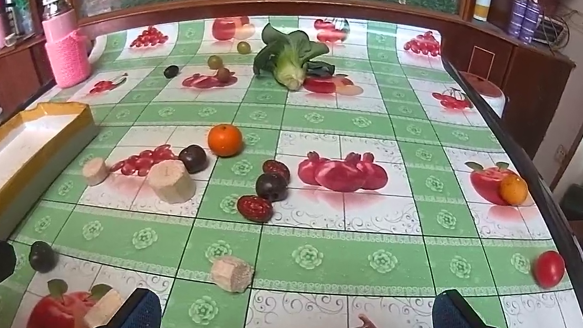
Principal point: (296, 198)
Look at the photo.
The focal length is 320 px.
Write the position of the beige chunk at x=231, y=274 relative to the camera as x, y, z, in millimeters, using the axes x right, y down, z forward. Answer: (-41, 50, 202)
